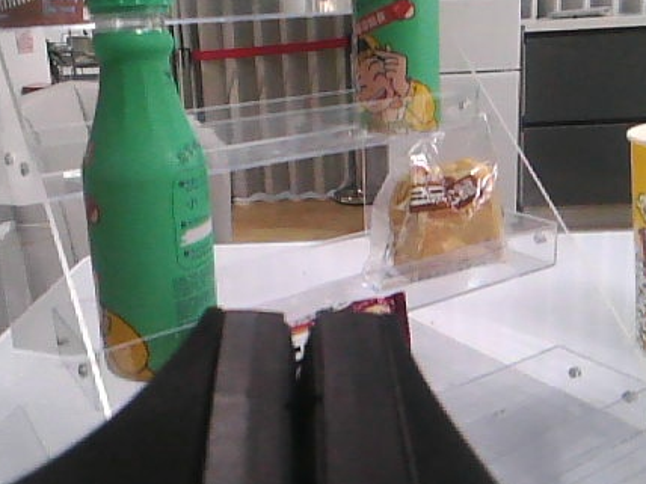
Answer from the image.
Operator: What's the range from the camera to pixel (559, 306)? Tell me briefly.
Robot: 72.0 cm, roughly.
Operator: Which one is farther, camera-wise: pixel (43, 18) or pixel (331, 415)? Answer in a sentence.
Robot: Pixel (43, 18) is the more distant one.
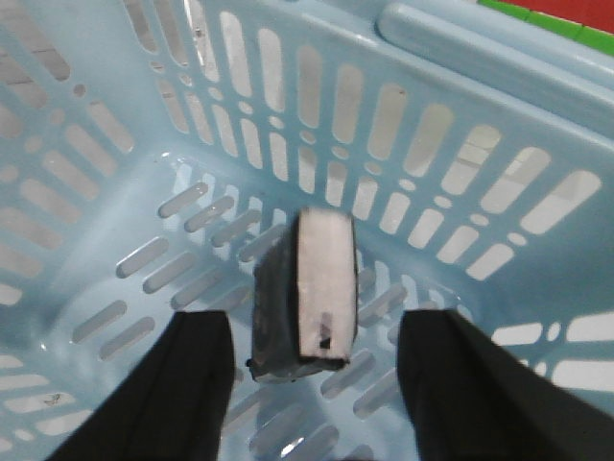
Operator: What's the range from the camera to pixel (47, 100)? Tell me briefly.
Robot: 24.7 cm, roughly.
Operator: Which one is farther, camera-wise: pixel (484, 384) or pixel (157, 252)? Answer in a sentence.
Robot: Pixel (157, 252) is the more distant one.
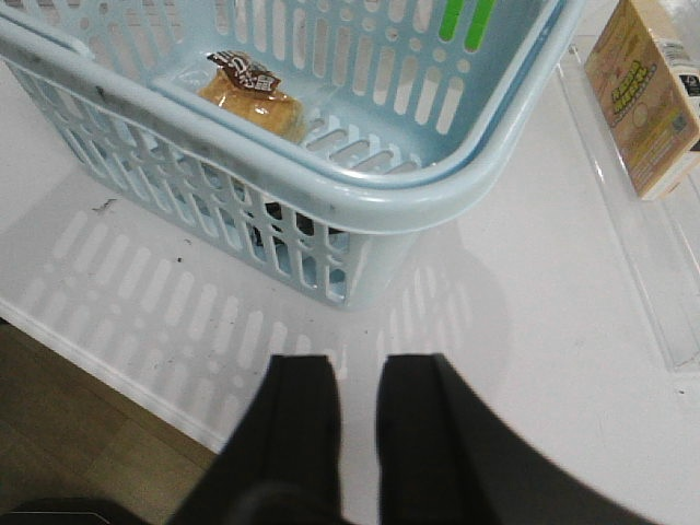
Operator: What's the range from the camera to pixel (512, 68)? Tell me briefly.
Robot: 24.4 cm, roughly.
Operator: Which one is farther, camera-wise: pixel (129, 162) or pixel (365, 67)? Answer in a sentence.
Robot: Pixel (365, 67) is the more distant one.
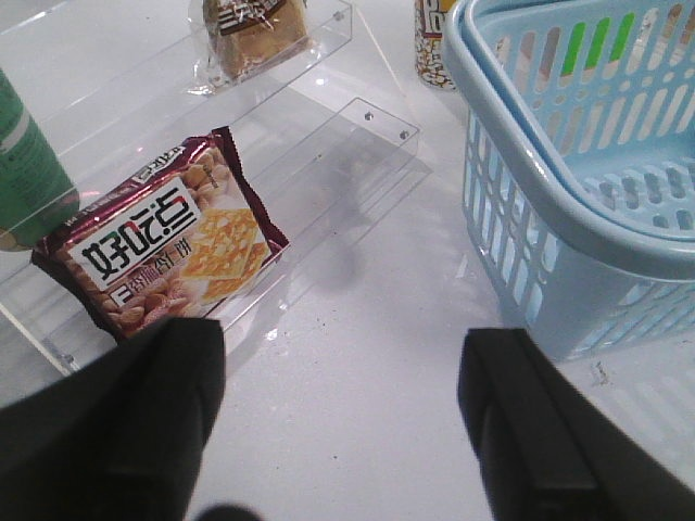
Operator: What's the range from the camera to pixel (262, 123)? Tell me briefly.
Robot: 56.0 cm, roughly.
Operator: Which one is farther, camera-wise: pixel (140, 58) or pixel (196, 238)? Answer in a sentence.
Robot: Pixel (140, 58) is the more distant one.
